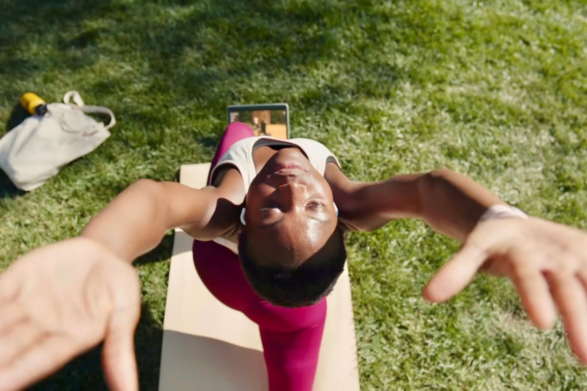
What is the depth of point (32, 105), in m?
3.012
